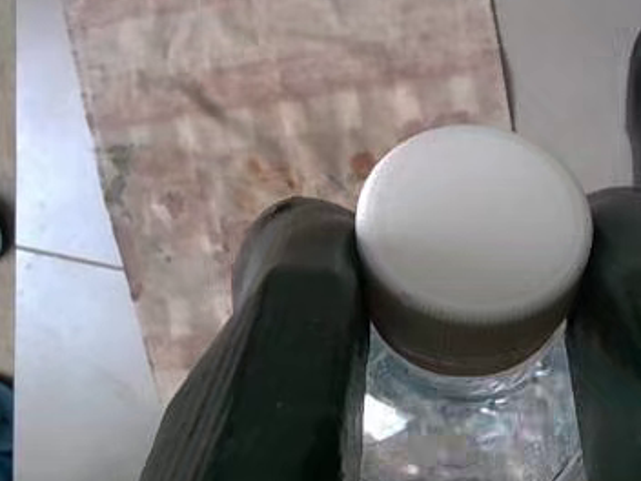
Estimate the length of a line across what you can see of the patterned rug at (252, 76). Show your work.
Physical size: about 40.6 cm
Edges: (85, 112), (494, 26)
Size in pixels = sqrt((494 - 85)^2 + (112 - 26)^2) = 418 px
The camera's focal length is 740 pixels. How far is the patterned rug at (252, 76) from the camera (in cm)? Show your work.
Distance from the camera = focal length * physical size / size in pixels = 740 * 40.6 / 418 = 71.9 cm
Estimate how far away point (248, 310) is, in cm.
7.0
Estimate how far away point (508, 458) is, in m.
0.113
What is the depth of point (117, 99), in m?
0.717
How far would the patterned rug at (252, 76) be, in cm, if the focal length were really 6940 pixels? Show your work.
Distance from the camera = focal length * physical size / size in pixels = 6940 * 40.6 / 418 = 674.1 cm
